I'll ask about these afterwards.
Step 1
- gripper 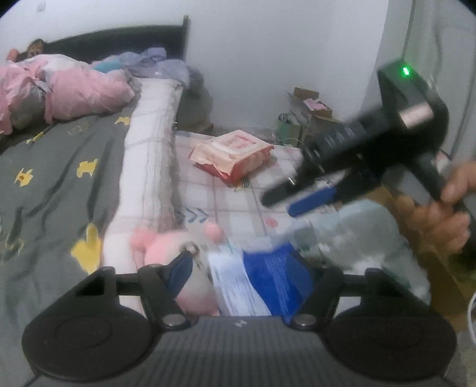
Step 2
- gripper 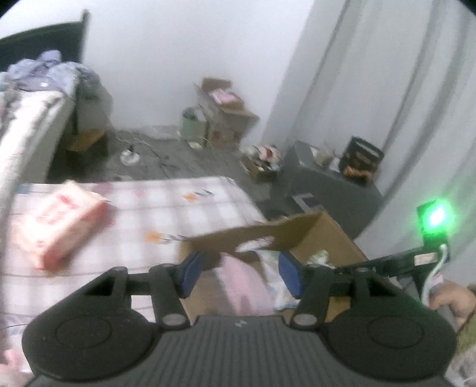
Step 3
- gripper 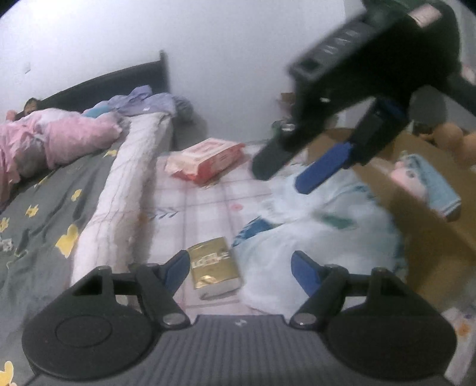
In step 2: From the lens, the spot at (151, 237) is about 38 cm away.
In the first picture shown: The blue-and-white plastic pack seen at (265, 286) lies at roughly 18 cm from the camera.
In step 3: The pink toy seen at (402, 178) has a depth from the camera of 33 cm.
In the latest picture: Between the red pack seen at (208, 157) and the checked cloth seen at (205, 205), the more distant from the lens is the red pack.
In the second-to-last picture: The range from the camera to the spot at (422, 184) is 85 cm.
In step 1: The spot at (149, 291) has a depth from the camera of 7 cm.
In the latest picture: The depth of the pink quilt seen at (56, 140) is 61 cm.
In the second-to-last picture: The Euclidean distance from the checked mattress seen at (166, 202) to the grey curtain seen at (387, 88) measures 127 cm.
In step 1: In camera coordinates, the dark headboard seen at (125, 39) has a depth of 120 cm.
